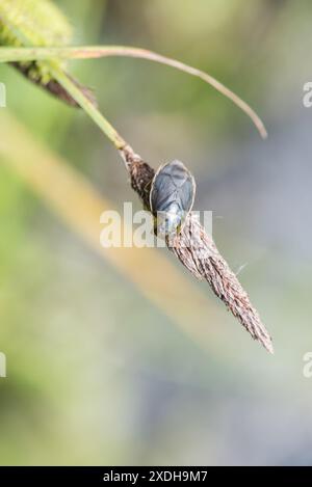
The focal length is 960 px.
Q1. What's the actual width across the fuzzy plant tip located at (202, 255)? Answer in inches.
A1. 0.2 inches

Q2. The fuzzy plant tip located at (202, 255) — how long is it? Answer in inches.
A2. 1.5 inches

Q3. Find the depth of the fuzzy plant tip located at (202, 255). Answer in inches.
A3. 5.6 inches

